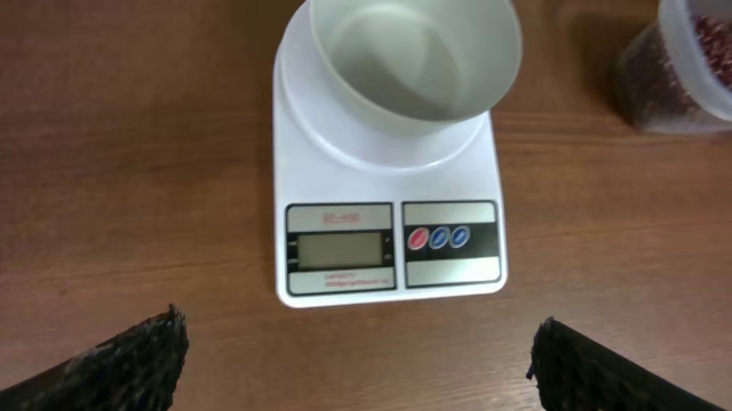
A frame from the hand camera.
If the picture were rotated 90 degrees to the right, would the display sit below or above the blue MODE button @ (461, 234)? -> Above
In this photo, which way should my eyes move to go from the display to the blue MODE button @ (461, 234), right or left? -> Right
